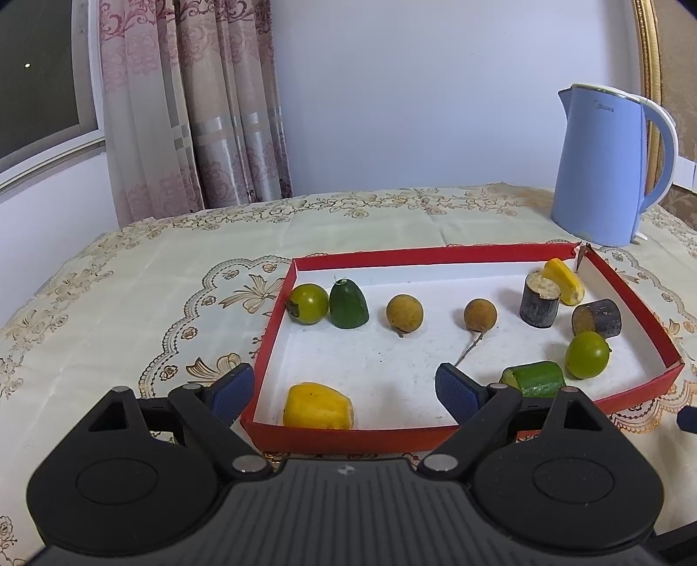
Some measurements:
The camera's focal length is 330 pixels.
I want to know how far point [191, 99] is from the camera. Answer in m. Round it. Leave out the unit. 0.71
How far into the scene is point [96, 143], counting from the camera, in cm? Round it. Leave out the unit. 68
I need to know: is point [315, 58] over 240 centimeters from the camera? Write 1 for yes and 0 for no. 0
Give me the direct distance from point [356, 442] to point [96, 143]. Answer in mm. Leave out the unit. 1041
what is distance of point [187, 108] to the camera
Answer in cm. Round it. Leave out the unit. 72
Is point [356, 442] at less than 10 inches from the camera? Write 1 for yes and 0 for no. 1
